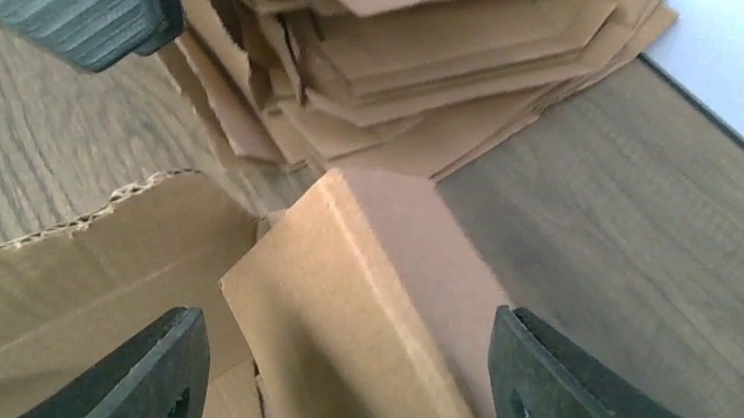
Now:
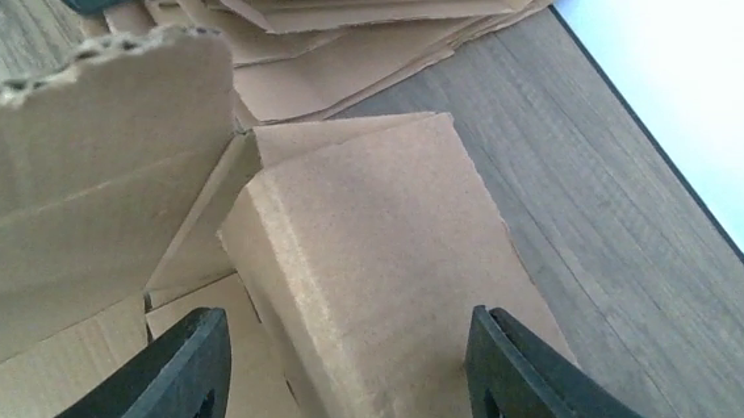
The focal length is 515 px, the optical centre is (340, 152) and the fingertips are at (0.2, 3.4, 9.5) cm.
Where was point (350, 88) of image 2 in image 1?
[439, 164]
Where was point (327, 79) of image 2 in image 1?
[417, 158]
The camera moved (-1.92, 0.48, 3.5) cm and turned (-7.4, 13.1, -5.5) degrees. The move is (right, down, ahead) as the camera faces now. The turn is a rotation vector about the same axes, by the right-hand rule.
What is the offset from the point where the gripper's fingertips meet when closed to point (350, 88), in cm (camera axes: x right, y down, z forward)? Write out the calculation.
Same point in image 1: (439, 164)
Lens distortion: small
With the camera's turn undone = (439, 164) rotated by (7.4, -13.1, 5.5) degrees = (322, 101)
Disparity in x = 322 - 350 = -28 px
Pixels from centre = 322 - 340 = -18 px
Depth = (focal length * move right - pixels from centre * move ahead) / disparity = (515 * (-1.92) - (-18) * 3.5) / (-28) = (-988.8 - (-63)) / (-28) = -925.8 / (-28) = 33.1 cm
Right of the camera = (x - centre x) * depth / focal length = (350 - 340) * 33.1 / 515 = 0.6 cm
Down from the camera = (y - centre y) * depth / focal length = (88 - 152) * 33.1 / 515 = -4.1 cm
Offset = (right, down, depth) - fingertips = (0.6, -4.1, 33.1) - (0.2, 3.4, 9.5) = (0.4, -7.5, 23.6) cm
Between the fingers? no
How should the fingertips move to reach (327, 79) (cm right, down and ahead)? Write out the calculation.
Same point in image 1: (417, 158)
Lens distortion: small
With the camera's turn undone = (417, 158) rotated by (7.4, -13.1, 5.5) degrees = (301, 93)
Disparity in x = 301 - 327 = -26 px
Pixels from centre = 301 - 340 = -39 px
Depth = (focal length * move right - pixels from centre * move ahead) / disparity = (515 * (-1.92) - (-39) * 3.5) / (-26) = (-988.8 - (-136.5)) / (-26) = -852.3 / (-26) = 32.8 cm
Right of the camera = (x - centre x) * depth / focal length = (327 - 340) * 32.8 / 515 = -0.8 cm
Down from the camera = (y - centre y) * depth / focal length = (79 - 152) * 32.8 / 515 = -4.6 cm
Offset = (right, down, depth) - fingertips = (-0.8, -4.6, 32.8) - (0.2, 3.4, 9.5) = (-1.0, -8.0, 23.3) cm
Between the fingers? no
